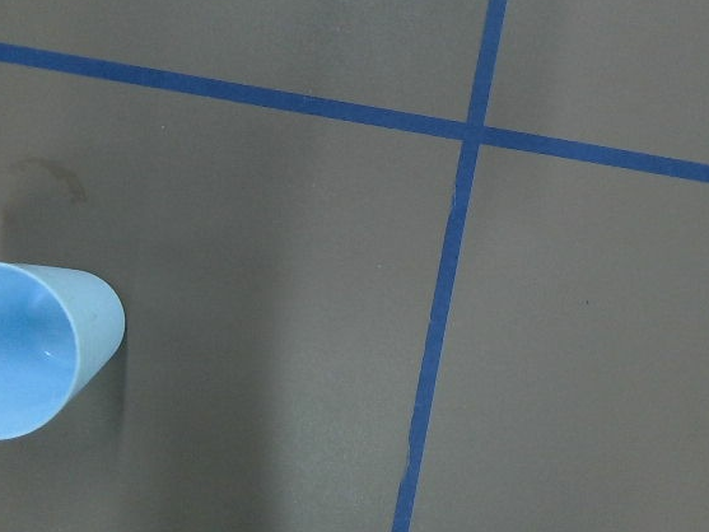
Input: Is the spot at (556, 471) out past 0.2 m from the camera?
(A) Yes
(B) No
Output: A
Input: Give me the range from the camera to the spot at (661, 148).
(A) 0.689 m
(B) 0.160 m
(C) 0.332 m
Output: C
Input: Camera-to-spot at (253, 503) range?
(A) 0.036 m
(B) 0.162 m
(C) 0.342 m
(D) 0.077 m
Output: C
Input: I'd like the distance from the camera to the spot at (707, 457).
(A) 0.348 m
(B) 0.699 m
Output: A
